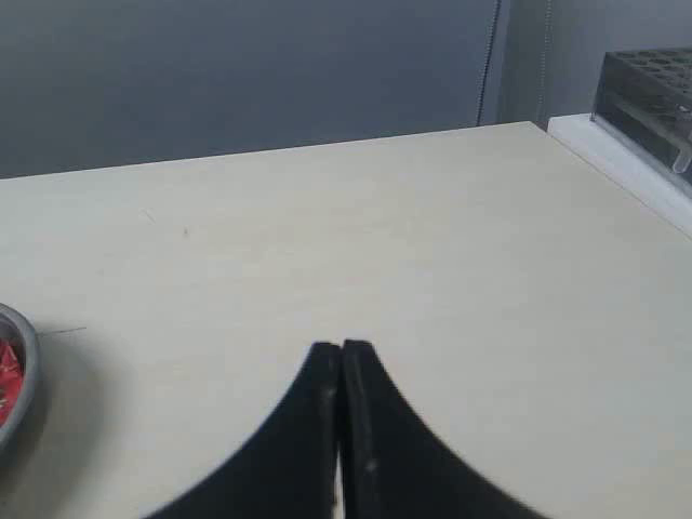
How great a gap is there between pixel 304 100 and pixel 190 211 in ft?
1.40

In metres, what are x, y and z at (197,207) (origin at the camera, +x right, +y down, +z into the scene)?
(-0.154, -0.031, 0.559)

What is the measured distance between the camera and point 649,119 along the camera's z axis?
0.56 metres

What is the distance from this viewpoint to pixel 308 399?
0.09m

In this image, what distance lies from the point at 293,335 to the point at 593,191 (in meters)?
0.35

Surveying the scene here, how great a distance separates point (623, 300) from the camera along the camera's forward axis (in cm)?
40.9

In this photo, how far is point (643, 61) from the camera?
60.2cm

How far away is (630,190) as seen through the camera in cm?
54.9

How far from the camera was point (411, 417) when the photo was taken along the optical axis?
3.34 inches

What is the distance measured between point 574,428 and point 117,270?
375mm

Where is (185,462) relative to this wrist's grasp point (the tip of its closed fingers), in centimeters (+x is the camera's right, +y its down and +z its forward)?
(-9.1, 9.7, 18.8)

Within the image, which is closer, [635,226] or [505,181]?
[635,226]

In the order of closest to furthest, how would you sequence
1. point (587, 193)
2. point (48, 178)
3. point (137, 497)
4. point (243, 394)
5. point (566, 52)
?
point (137, 497) → point (243, 394) → point (587, 193) → point (48, 178) → point (566, 52)

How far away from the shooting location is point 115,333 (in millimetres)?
400

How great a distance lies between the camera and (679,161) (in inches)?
20.64

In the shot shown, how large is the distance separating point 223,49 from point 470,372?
0.67 metres

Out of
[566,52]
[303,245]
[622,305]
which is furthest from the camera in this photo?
[566,52]

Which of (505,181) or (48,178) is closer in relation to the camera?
(505,181)

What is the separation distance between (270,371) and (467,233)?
0.23 meters

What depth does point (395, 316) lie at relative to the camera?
404 millimetres

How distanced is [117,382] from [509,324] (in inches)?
10.89

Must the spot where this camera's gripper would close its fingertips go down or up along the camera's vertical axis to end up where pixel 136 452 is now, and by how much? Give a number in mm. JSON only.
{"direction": "down", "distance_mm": 94}

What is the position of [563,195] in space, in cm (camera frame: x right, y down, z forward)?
(22.3, -4.3, 54.5)

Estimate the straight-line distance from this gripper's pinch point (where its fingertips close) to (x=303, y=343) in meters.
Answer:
0.27

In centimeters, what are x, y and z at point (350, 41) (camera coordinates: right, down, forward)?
(1.1, -32.0, 87.6)

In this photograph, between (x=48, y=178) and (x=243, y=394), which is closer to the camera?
(x=243, y=394)

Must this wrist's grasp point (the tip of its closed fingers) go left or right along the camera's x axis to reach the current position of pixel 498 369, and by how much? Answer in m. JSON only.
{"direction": "right", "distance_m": 0.103}
